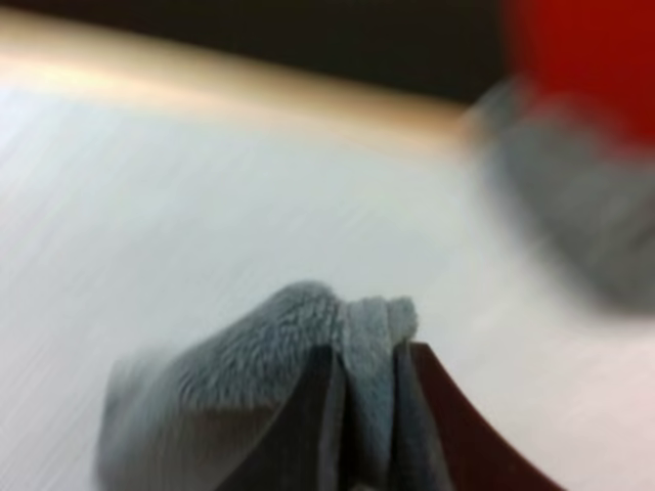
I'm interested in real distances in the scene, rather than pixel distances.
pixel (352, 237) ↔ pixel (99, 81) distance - 290 millimeters
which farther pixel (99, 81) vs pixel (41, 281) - pixel (99, 81)
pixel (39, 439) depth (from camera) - 402 millimeters
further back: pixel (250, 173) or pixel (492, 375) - pixel (250, 173)
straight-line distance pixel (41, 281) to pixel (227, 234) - 141 millimeters
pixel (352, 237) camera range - 470 millimeters
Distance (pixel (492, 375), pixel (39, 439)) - 296 millimeters
